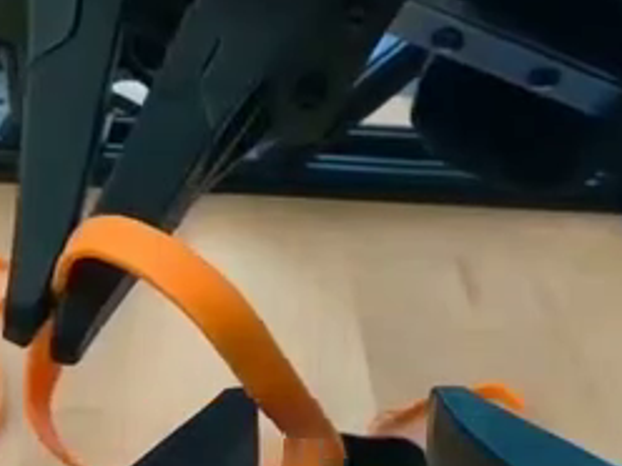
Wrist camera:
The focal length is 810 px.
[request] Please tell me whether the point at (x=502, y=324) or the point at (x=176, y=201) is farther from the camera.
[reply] The point at (x=502, y=324).
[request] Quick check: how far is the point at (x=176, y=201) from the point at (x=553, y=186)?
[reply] About 9.8 cm.
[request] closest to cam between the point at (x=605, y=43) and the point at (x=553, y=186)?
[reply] The point at (x=605, y=43).
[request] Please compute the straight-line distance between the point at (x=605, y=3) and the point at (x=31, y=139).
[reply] About 9.9 cm.
